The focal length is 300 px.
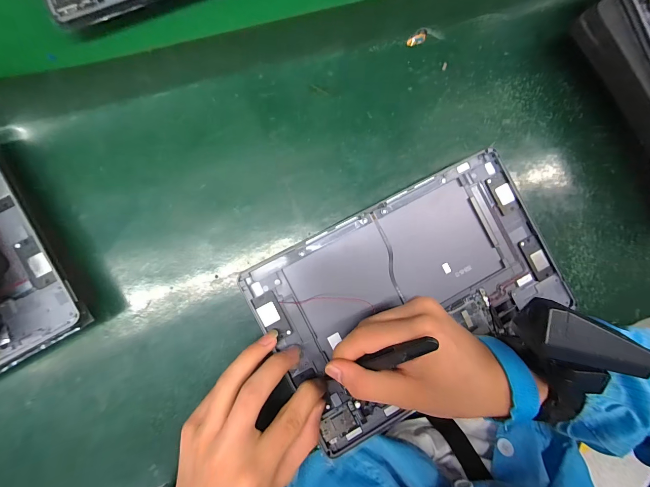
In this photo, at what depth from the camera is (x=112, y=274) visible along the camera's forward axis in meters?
0.257

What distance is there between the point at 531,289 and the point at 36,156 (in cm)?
45.0

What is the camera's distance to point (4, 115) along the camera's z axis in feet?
0.812

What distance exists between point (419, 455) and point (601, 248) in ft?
1.057

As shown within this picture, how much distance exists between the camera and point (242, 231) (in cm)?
27.1

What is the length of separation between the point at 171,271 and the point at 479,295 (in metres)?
0.276

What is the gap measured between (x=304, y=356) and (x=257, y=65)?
266 mm

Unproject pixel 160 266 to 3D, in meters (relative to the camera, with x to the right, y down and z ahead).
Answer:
(-0.147, 0.020, 0.263)

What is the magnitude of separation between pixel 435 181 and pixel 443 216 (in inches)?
1.26

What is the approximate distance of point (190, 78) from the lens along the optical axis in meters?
0.270

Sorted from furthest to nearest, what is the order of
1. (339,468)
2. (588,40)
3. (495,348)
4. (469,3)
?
(339,468) → (469,3) → (588,40) → (495,348)

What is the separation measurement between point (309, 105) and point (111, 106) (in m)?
0.174

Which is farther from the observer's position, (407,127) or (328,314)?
(407,127)

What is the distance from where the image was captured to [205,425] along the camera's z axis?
0.663 feet

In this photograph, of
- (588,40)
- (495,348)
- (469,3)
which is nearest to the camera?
(495,348)

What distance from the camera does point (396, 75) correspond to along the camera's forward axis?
29.1 cm

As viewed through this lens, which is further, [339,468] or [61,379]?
[339,468]

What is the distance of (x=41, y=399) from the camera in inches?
9.67

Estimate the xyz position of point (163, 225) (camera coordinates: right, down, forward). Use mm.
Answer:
(-144, -16, 264)

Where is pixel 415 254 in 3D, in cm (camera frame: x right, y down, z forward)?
(8.0, 1.0, 26.2)

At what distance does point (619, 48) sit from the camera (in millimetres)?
255

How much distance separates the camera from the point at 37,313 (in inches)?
8.82

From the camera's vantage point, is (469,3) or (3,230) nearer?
(3,230)
